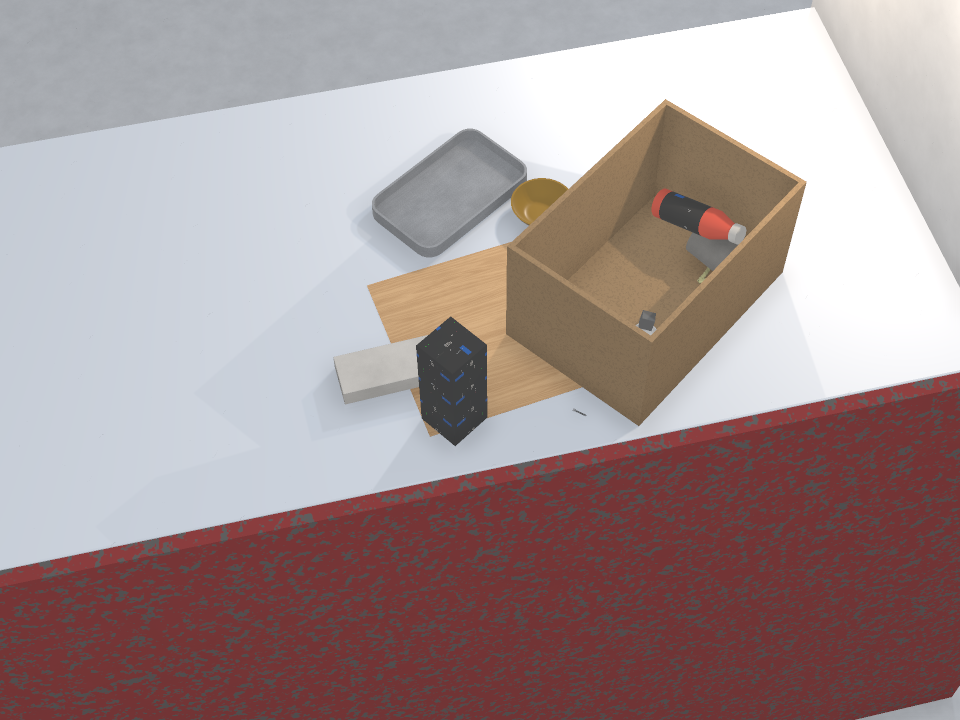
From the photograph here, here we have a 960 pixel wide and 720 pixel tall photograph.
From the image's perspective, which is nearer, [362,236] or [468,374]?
[468,374]

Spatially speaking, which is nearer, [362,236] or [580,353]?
[580,353]

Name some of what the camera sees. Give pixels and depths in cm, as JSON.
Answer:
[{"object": "bottle", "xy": [696, 217], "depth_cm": 228.3}]

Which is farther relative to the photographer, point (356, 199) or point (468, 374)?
point (356, 199)

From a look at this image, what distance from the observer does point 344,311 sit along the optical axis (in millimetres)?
2325

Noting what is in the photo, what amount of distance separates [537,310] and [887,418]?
1.964 feet

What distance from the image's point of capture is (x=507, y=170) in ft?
8.145

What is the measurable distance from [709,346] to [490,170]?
1.641 ft

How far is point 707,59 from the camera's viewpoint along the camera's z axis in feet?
8.626

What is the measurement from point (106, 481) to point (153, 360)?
21.8 cm

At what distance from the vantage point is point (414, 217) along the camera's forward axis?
2.427 m

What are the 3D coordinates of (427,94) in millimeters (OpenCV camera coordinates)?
(-92, -467, 2587)

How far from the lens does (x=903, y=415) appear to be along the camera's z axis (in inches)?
69.36

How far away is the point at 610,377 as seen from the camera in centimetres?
216.2

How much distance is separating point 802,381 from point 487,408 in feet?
1.583

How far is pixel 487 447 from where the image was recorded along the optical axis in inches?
85.97

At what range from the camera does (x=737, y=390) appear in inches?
88.03

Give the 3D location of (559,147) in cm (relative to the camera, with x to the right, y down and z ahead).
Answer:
(13.6, -36.3, 251.5)
